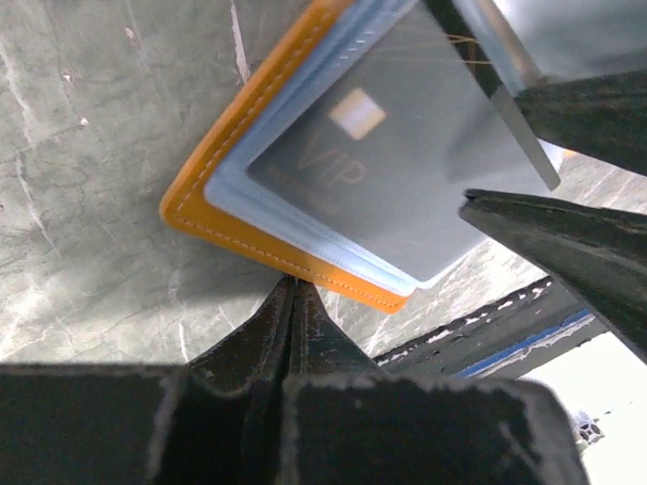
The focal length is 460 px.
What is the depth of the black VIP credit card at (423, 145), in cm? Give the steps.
Actual size ~ 5.6 cm
Opposite edges: (335, 231), (496, 75)
Apparent size = sqrt((496 - 335)**2 + (231 - 75)**2) = 224 px
Distance from the camera = focal length * actual size / apparent size = 460 * 5.6 / 224 = 11.5 cm
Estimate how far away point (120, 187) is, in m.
0.102
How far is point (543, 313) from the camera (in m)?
0.270
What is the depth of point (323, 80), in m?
0.096
